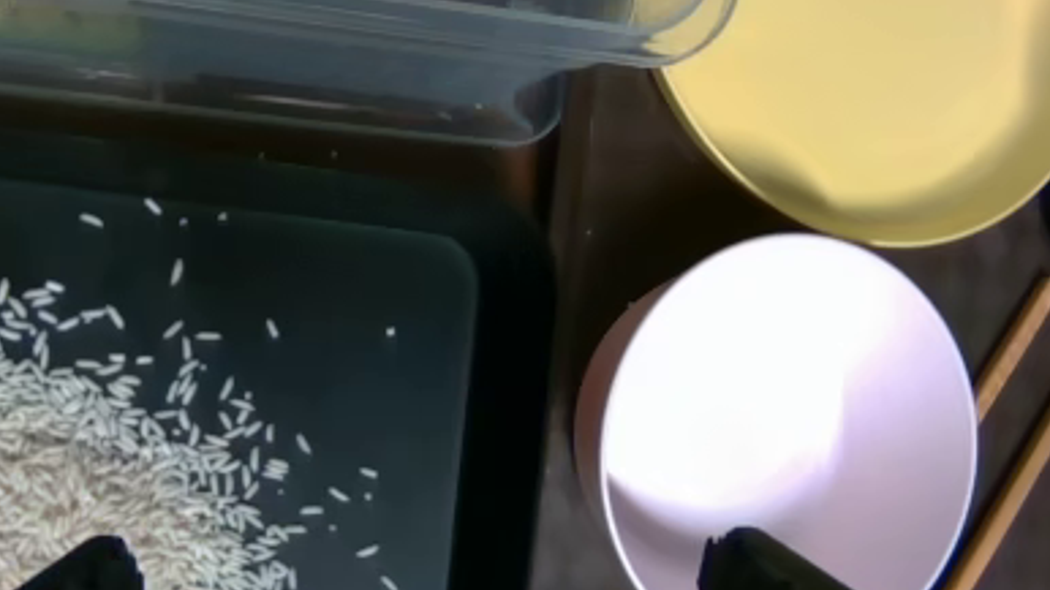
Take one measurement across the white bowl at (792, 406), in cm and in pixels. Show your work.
Real size ≈ 10.9 cm
Edges: (600, 460), (972, 408)
Size in the image = sqrt((972 - 600)^2 + (460 - 408)^2) = 376 px
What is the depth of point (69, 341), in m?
0.243
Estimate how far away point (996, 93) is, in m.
0.314
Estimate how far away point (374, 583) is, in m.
0.262
